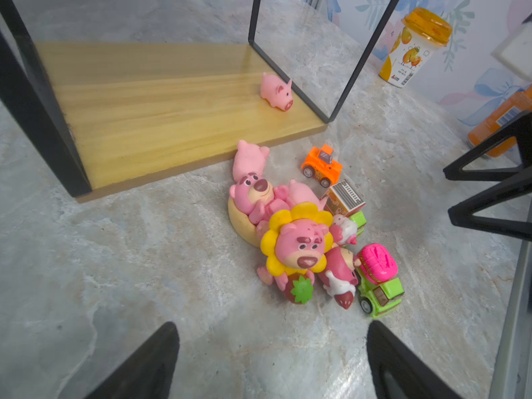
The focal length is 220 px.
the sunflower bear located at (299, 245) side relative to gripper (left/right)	Right
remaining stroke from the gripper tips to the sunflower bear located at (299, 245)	6 centimetres
